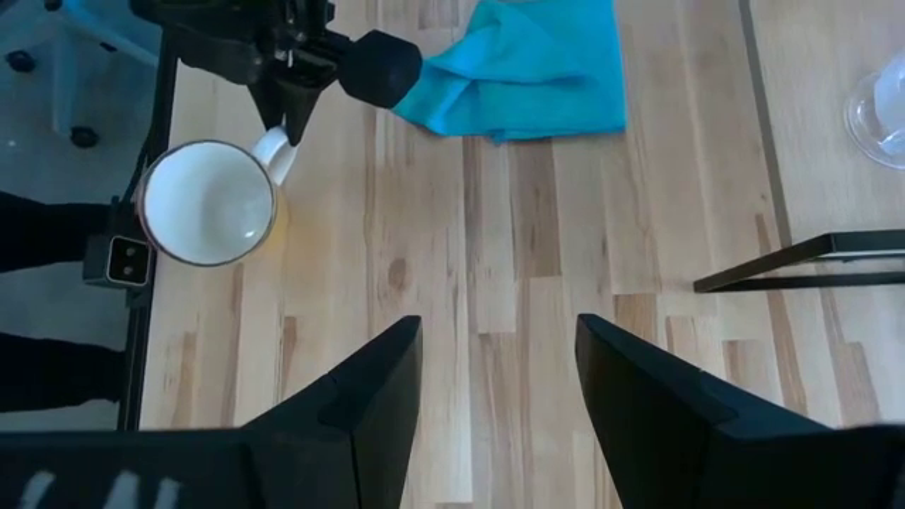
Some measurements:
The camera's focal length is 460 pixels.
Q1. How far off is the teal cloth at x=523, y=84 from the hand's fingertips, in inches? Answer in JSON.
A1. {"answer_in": 15.2}

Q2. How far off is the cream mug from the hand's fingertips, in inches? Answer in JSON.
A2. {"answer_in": 13.4}

